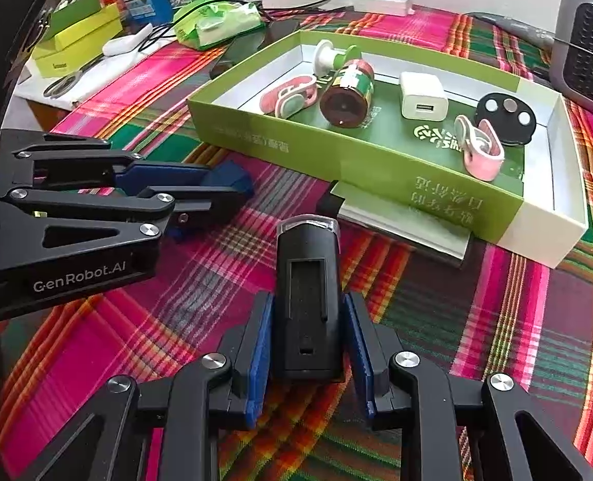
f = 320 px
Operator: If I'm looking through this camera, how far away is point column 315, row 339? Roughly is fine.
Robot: About 10 centimetres.
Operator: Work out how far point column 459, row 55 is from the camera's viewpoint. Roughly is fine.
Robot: About 27 centimetres.
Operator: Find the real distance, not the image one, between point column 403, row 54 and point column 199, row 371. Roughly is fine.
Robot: About 26 centimetres.
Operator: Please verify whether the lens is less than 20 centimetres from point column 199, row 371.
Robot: Yes.
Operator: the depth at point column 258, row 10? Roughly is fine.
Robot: About 33 centimetres.
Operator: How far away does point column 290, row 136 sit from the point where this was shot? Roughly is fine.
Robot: About 16 centimetres.
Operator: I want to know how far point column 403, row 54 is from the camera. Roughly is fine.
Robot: About 22 centimetres.
